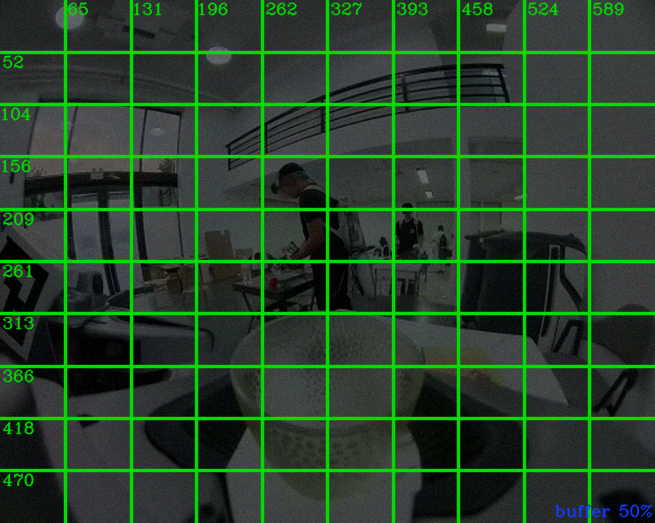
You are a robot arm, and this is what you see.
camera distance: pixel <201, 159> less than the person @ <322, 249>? no
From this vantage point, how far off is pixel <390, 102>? roughly 2.68 m
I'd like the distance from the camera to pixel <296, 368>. roughly 0.09 m
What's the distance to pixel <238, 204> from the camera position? roughly 5.56 m
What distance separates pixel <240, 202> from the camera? roughly 5.62 m
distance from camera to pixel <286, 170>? roughly 1.48 m
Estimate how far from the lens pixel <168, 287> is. roughly 3.76 m
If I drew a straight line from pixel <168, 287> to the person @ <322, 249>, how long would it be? roughly 4.35 m
